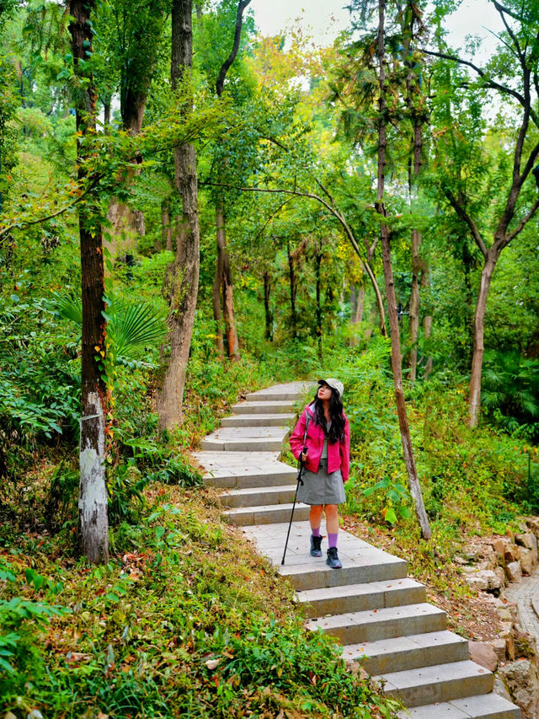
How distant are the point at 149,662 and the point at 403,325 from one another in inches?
583

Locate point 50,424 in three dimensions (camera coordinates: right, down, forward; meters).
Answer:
(-1.83, 0.54, 4.61)

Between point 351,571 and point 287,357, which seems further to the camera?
point 287,357

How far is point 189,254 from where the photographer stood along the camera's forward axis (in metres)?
8.46

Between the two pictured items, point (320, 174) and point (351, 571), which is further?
point (320, 174)

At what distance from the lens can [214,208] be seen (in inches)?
531

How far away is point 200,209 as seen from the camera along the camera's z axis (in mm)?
13773

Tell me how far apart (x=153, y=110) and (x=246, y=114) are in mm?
2879

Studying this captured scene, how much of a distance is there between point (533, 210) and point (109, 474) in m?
11.5

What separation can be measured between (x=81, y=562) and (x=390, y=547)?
4.12 m

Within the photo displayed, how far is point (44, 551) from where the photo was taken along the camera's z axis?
14.7 feet

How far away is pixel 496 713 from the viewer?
4758mm

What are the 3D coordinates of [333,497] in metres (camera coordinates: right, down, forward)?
(0.65, 1.42, 5.68)

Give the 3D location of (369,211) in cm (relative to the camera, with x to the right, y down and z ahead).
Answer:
(174, -258, 960)

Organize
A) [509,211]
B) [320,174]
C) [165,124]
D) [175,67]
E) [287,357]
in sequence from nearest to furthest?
[165,124] → [175,67] → [320,174] → [509,211] → [287,357]

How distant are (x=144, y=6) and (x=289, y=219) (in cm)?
558

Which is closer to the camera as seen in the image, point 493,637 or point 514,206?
point 493,637

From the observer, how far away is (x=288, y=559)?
19.1 ft

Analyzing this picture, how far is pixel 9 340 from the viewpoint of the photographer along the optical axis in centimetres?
511

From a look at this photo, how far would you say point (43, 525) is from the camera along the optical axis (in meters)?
4.84

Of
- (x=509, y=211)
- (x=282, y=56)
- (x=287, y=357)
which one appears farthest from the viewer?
(x=282, y=56)

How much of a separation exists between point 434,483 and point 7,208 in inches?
322

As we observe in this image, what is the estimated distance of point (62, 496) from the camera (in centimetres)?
487
